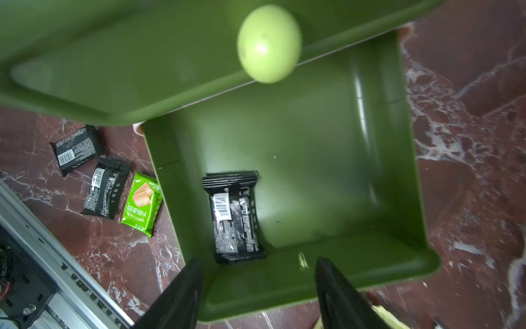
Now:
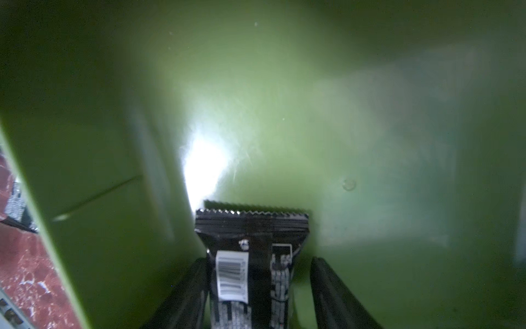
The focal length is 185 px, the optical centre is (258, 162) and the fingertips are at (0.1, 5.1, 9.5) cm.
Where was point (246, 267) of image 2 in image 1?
[228, 199]
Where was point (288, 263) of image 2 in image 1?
[247, 194]
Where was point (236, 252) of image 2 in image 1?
[222, 193]
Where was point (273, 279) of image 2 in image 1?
[241, 203]
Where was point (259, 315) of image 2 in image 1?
[237, 225]
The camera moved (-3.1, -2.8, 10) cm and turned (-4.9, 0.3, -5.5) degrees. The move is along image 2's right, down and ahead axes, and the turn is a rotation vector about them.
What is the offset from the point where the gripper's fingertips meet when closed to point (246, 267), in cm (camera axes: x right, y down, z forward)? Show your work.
Match in image 1: (228, 199)
Lens distortion: small
Corrected for the turn = (228, 199) rotated by (4.9, -0.3, 5.5) degrees = (225, 180)
Parallax in y = 180 - 267 = -87 px
Pixels from centre = 180 - 162 = 18 px
Depth = (focal length × move down - pixels from centre × move ahead) / parallax = (185 × (-2.8) - 18 × 10) / (-87) = (-518 - 180) / (-87) = -698 / (-87) = 8.0 cm
Right of the camera ≈ -0.5 cm
Down from the camera ≈ 4.3 cm
From the fingertips = (right, down, depth) - fingertips = (-0.5, 4.3, 8.0) - (0.1, 5.1, 9.5) = (-0.6, -0.8, -1.5) cm
Would closing now pinch that exact spot? maybe
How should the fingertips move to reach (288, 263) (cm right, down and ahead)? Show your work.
Match in image 1: (247, 194)
Lens distortion: small
Corrected for the turn = (247, 194) rotated by (4.9, -0.3, 5.5) degrees = (244, 177)
Parallax in y = 177 - 263 = -86 px
Pixels from centre = 177 - 162 = 15 px
Depth = (focal length × move down - pixels from centre × move ahead) / parallax = (185 × (-2.8) - 15 × 10) / (-86) = (-518 - 150) / (-86) = -668 / (-86) = 7.8 cm
Right of the camera ≈ 1.3 cm
Down from the camera ≈ 4.0 cm
From the fingertips = (right, down, depth) - fingertips = (1.3, 4.0, 7.8) - (0.1, 5.1, 9.5) = (1.2, -1.1, -1.7) cm
Would closing now pinch that exact spot? maybe
